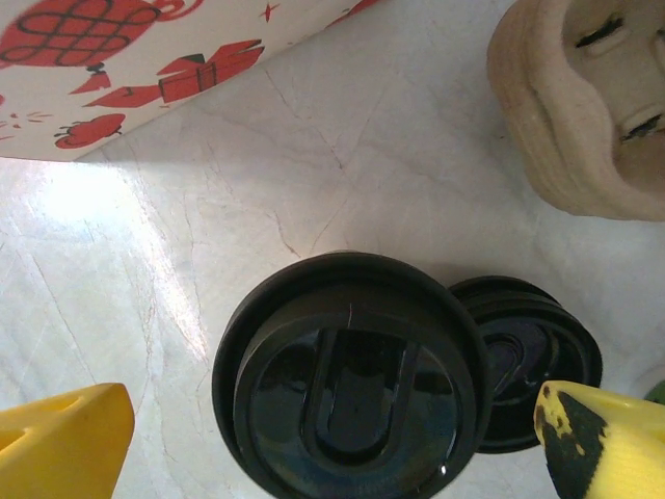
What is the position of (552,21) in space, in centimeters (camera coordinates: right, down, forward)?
(7.7, -7.8, 13.8)

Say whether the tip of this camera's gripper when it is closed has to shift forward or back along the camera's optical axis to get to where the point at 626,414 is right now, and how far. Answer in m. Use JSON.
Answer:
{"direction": "back", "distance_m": 0.020}

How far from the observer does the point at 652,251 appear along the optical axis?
0.753 ft

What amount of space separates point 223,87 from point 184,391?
0.179 metres

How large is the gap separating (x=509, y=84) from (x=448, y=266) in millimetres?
104

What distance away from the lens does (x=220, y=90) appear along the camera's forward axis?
22.1 centimetres

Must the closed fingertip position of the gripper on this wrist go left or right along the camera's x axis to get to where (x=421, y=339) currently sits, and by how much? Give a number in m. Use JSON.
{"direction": "right", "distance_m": 0.024}

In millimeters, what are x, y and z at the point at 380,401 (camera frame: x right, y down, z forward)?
(15, 42, 114)

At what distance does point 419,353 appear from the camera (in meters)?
0.111

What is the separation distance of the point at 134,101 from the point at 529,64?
0.527 ft

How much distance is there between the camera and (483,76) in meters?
0.217

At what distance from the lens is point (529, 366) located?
0.213 m

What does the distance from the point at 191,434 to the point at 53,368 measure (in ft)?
0.305

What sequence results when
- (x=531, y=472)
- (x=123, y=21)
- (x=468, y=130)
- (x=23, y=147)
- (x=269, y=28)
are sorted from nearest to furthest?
(x=123, y=21), (x=269, y=28), (x=23, y=147), (x=468, y=130), (x=531, y=472)

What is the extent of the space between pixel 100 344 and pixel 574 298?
28.1 cm

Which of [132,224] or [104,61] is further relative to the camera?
[132,224]

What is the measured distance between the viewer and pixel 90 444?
7.9 centimetres

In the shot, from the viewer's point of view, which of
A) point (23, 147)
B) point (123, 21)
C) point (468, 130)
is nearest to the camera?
point (123, 21)

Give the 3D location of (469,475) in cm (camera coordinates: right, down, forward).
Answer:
(8.8, 14.0, 25.2)

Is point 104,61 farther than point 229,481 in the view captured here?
No

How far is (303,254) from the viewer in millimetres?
233

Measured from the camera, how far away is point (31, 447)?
0.065 m

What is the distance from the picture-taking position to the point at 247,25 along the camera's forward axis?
0.145 m

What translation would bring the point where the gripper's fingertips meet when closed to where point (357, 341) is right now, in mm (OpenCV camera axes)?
(7, -11, 18)

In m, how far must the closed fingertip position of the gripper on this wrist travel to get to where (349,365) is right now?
0.020

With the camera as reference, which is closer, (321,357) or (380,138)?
(321,357)

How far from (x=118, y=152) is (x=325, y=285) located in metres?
0.170
